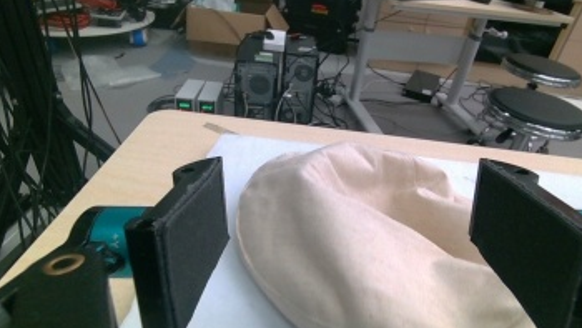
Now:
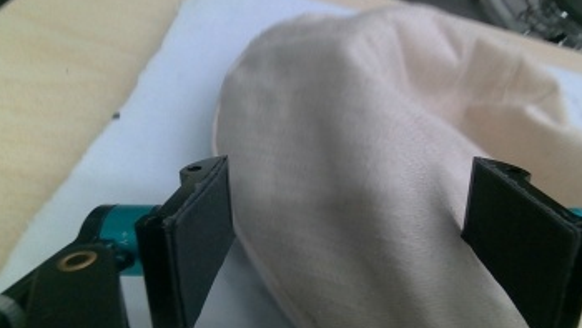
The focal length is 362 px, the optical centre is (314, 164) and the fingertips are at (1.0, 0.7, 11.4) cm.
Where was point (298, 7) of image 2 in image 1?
[281, 147]
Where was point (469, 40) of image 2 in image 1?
[377, 156]
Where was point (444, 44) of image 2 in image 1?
[363, 160]
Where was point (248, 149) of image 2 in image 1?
[257, 229]
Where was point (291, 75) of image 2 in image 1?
[276, 188]
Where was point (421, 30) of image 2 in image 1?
[346, 156]
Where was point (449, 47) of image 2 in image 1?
[366, 162]
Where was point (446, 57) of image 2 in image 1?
[365, 168]
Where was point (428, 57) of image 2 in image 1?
[352, 169]
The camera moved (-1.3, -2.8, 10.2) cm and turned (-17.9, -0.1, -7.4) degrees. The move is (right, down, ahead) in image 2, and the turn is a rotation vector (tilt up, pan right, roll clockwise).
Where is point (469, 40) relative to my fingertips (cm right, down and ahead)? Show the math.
In image 1: (377, 156)
Lens distortion: small
Corrected for the turn = (377, 156) rotated by (17.9, 0.1, 7.4) degrees = (389, 47)
Shift in x = 389 - 469 = -80 px
Pixels from centre = 389 - 314 = 75 px
Depth = (focal length × move right - pixels from centre × move ahead) / shift = (362 × (-1.3) - 75 × 10.2) / (-80) = (-470.6 - 765) / (-80) = -1235.6 / (-80) = 15.4 cm
Right of the camera = (x - centre x) × depth / focal length = (469 - 314) × 15.4 / 362 = 6.6 cm
Down from the camera = (y - centre y) × depth / focal length = (40 - 164) × 15.4 / 362 = -5.3 cm
From the fingertips = (right, down, depth) - fingertips = (6.6, -5.3, 15.4) - (1.0, 0.7, 11.4) = (5.6, -6.0, 4.0) cm
Would the fingertips close on that exact spot? no
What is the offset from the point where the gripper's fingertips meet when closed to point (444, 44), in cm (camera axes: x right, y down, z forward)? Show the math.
In image 1: (363, 160)
Lens distortion: small
Corrected for the turn = (363, 160) rotated by (17.9, 0.1, 7.4) degrees = (374, 50)
Shift in x = 374 - 444 = -70 px
Pixels from centre = 374 - 314 = 60 px
Depth = (focal length × move right - pixels from centre × move ahead) / shift = (362 × (-1.3) - 60 × 10.2) / (-70) = (-470.6 - 612) / (-70) = -1082.6 / (-70) = 15.5 cm
Right of the camera = (x - centre x) × depth / focal length = (444 - 314) × 15.5 / 362 = 5.6 cm
Down from the camera = (y - centre y) × depth / focal length = (44 - 164) × 15.5 / 362 = -5.1 cm
From the fingertips = (right, down, depth) - fingertips = (5.6, -5.1, 15.5) - (1.0, 0.7, 11.4) = (4.6, -5.8, 4.1) cm
Would the fingertips close on that exact spot? no
